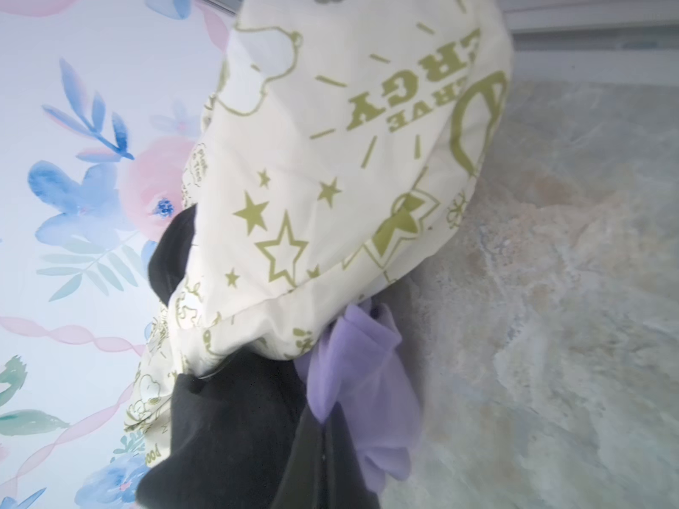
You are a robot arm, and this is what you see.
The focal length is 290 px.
Depth of the spot at pixel 622,362 from the viewer in inches? -> About 5.0 inches from the camera.
Is the spot at pixel 156,406 further back in the scene than the spot at pixel 35,489? (Y/N) -> N
In the actual world, the spot at pixel 35,489 is how far from the spot at pixel 23,116 in inches? -> 22.0 inches
Could you tell me how far apart the spot at pixel 154,354 and the spot at pixel 12,123 really are in inches? -> Close to 10.5 inches.
What is the distance between the camera and the spot at pixel 12,123 in inches? -> 10.8 inches.
Estimate depth: the spot at pixel 23,116. (Unit: inches) -> It's 10.9 inches away.
